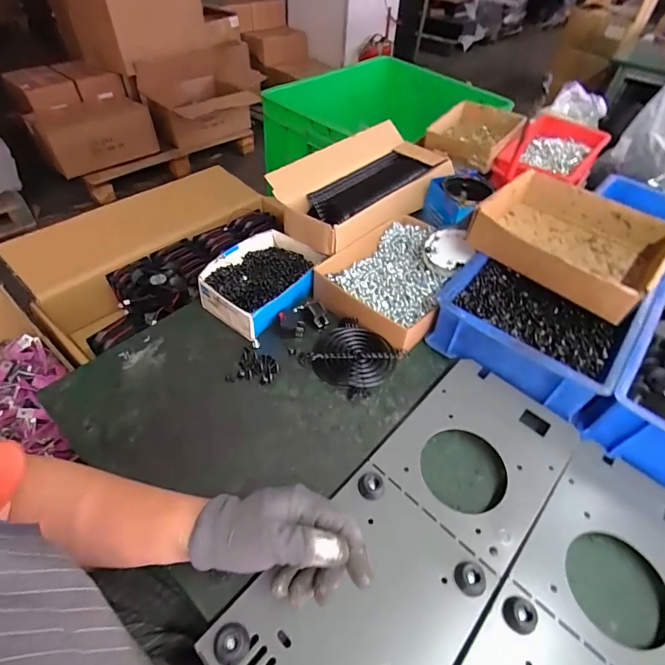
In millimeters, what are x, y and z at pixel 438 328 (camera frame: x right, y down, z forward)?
(136, -6, 505)

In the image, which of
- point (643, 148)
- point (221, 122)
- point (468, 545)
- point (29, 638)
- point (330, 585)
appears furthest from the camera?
point (221, 122)

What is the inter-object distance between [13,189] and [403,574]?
86.25 inches

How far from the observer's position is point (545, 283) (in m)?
0.490

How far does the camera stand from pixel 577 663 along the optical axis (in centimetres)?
30.4

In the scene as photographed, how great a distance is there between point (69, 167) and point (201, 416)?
2.102 metres

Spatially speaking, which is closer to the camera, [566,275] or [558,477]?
[558,477]

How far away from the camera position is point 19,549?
236mm

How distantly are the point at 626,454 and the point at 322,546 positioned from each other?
1.138ft

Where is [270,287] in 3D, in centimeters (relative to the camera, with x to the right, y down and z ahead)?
(-8.5, -6.2, 53.7)

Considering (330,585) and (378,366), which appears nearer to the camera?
(330,585)

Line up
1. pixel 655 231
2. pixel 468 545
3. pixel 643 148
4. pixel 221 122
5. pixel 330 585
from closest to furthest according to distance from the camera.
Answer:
pixel 330 585 < pixel 468 545 < pixel 655 231 < pixel 643 148 < pixel 221 122

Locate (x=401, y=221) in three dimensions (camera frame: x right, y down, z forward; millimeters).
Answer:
(110, -179, 633)

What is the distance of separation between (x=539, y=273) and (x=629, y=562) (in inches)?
12.31

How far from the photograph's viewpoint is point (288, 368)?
488 mm

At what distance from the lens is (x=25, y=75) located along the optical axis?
76.99 inches

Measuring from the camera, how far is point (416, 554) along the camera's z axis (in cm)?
34.8

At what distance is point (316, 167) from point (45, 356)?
586mm

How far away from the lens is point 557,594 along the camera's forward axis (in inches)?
13.16

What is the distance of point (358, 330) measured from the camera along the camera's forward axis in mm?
511

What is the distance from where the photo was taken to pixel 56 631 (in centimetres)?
23.1

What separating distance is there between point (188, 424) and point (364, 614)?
0.826ft

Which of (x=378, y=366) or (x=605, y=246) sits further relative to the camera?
(x=605, y=246)
